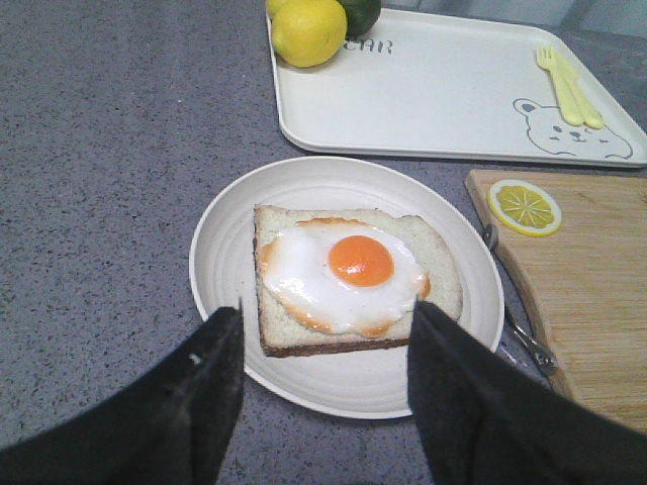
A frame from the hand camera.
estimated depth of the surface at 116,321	0.289 meters
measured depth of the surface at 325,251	0.319 meters
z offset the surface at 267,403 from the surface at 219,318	0.171 meters
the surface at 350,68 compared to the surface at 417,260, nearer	The surface at 417,260
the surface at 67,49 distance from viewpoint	0.460 meters
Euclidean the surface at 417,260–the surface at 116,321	0.191 meters
